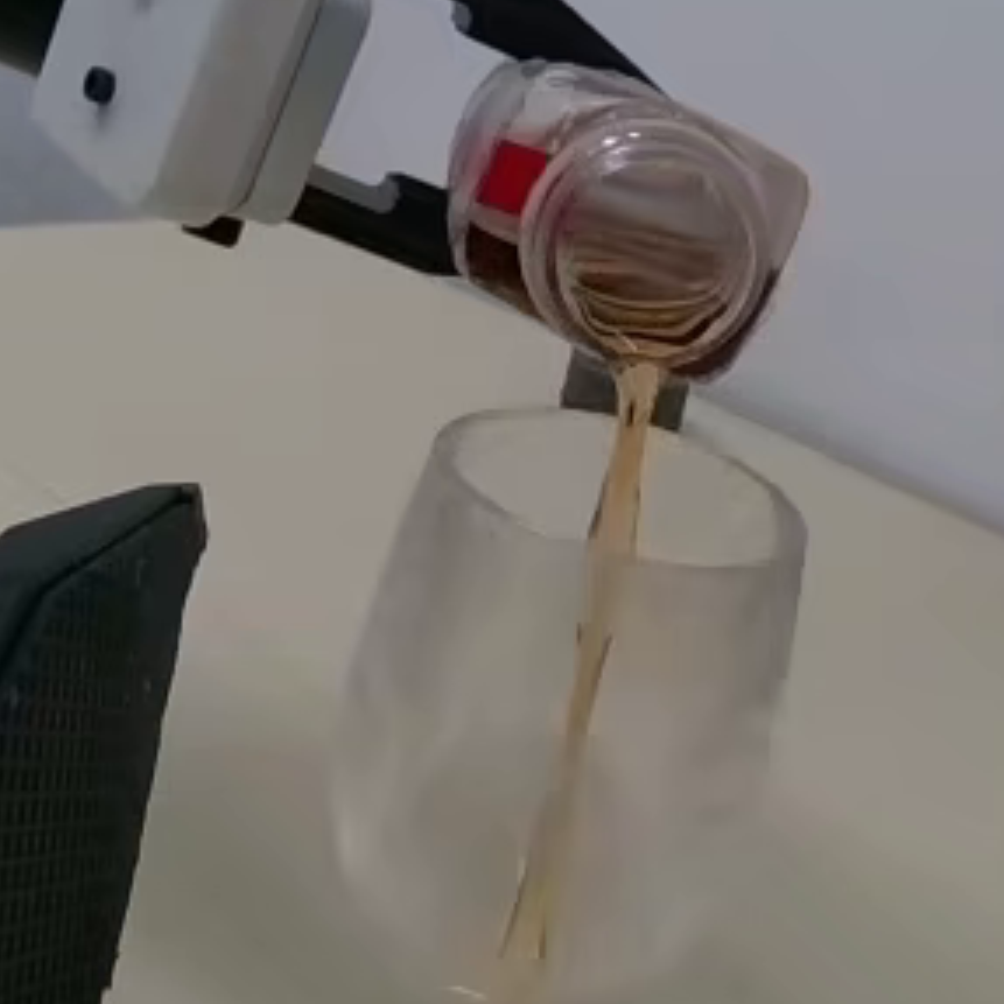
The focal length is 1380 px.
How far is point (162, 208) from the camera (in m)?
0.198
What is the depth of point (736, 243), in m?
0.208
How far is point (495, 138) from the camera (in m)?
0.221
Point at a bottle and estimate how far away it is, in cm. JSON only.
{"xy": [620, 215], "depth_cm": 20.8}
